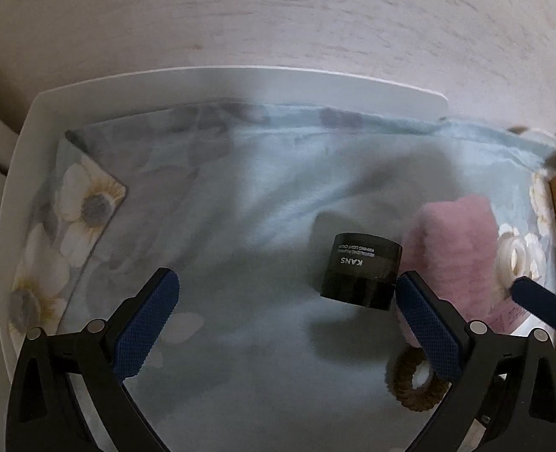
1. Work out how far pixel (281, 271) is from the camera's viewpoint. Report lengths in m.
0.145 metres
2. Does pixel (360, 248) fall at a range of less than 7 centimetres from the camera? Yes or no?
no
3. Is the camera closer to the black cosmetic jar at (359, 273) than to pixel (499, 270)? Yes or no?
yes
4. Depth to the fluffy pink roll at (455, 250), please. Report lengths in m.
0.114 metres
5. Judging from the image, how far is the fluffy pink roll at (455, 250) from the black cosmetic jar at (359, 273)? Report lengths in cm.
5.5 centimetres
